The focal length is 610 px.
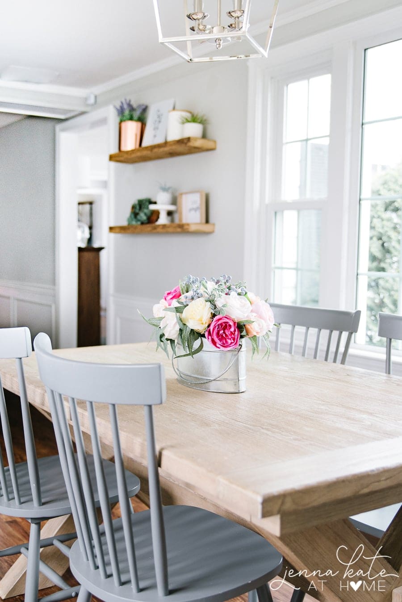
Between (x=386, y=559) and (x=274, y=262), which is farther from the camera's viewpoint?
(x=274, y=262)

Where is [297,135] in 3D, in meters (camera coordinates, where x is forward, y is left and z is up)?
(3.43, -0.54, 0.93)

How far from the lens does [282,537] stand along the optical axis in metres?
1.28

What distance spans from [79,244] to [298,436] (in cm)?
904

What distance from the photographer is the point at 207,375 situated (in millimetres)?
1743

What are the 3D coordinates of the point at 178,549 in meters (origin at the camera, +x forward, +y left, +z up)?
(1.41, 0.05, -0.57)

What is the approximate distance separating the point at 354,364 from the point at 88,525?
2.03 meters

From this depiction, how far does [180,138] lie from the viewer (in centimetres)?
393

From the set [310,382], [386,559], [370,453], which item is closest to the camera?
[370,453]

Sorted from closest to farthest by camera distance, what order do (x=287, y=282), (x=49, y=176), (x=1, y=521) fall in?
1. (x=1, y=521)
2. (x=287, y=282)
3. (x=49, y=176)

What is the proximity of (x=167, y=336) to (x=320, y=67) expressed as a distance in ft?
7.14

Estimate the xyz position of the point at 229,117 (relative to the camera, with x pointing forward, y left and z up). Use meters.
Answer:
(3.74, -0.17, 1.12)

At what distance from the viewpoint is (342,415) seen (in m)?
1.51

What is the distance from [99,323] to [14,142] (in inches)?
71.4

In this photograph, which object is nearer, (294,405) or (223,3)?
(294,405)

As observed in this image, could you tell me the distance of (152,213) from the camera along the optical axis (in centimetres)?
434

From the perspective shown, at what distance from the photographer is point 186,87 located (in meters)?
4.09

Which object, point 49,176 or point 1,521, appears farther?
point 49,176

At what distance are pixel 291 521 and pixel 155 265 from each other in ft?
11.5

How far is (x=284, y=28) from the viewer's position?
337 centimetres

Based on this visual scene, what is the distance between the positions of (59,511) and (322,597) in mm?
703

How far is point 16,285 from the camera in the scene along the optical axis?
13.9 feet

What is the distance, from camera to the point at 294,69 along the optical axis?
338cm
